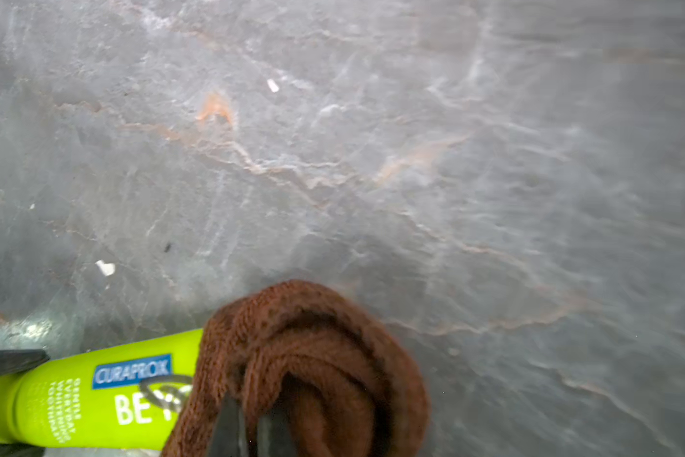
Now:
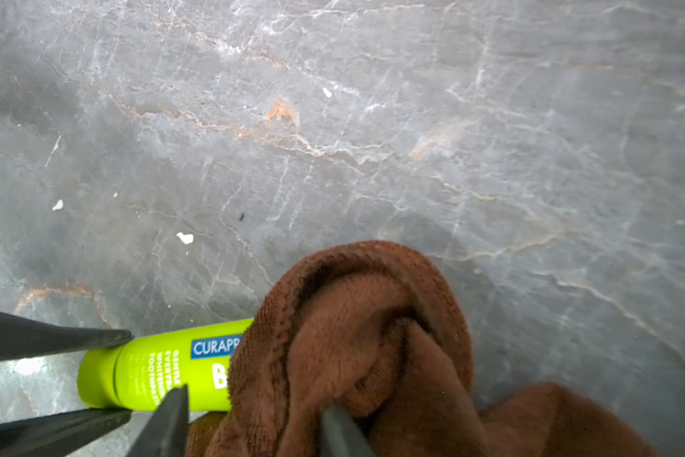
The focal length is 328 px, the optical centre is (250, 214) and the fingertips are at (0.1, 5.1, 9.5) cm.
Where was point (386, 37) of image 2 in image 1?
[351, 7]
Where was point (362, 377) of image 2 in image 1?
out of view
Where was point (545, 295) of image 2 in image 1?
[544, 396]
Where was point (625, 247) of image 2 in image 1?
[667, 341]
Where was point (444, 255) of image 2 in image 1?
[412, 325]
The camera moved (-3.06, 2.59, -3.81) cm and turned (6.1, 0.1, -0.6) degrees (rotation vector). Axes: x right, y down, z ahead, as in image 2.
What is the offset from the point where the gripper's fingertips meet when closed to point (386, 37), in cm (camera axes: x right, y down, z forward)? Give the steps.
Match in image 1: (351, 7)
Lens distortion: small
Corrected for the turn = (351, 7) rotated by (-6.1, -0.1, 0.6) degrees = (346, 54)
Shift in x = 346 - 386 = -40 px
Pixels from centre = 346 - 250 = 96 px
Depth = (focal length * move right - pixels from centre * move ahead) / shift = (328 * (-3.06) - 96 * (-3.81)) / (-40) = (-1003.68 - (-365.76)) / (-40) = -637.92 / (-40) = 15.9 cm
Right of the camera: about 6.6 cm
Down from the camera: about -8.1 cm
Offset = (right, down, depth) - fingertips = (6.6, -8.1, 15.9) - (0.1, 5.1, 9.5) = (6.5, -13.2, 6.4) cm
If I closed now, would that point be between the fingertips? no
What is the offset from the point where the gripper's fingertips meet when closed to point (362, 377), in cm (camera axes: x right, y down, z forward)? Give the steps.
Match in image 1: out of view, so can't triangulate
Depth by eye: about 9.2 cm
Right of the camera: about 3.1 cm
Down from the camera: about 4.2 cm
Offset = (right, down, depth) - fingertips = (3.1, 4.2, 9.2) - (0.1, 5.1, 9.5) = (3.0, -0.9, -0.3) cm
If I closed now, would that point be between the fingertips? maybe
